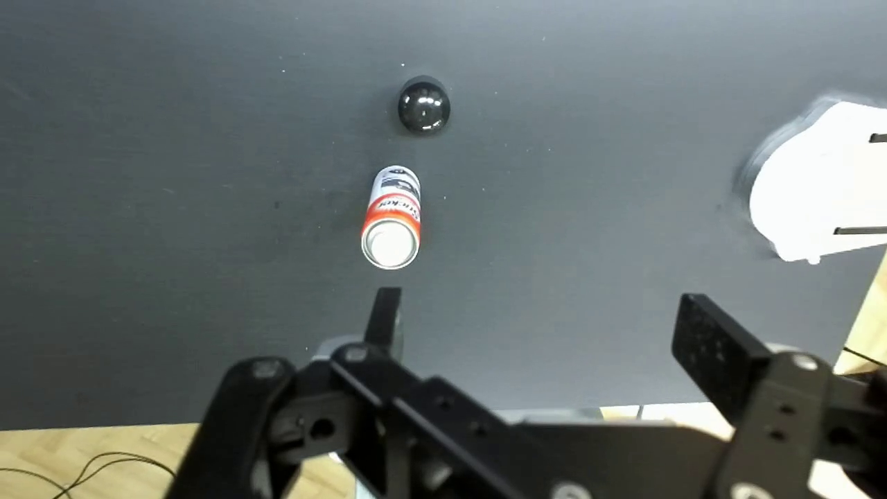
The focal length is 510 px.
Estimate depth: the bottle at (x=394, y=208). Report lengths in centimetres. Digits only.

46.0

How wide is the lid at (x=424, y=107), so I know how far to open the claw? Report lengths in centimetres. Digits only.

5.1

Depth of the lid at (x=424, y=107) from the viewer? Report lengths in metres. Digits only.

0.493

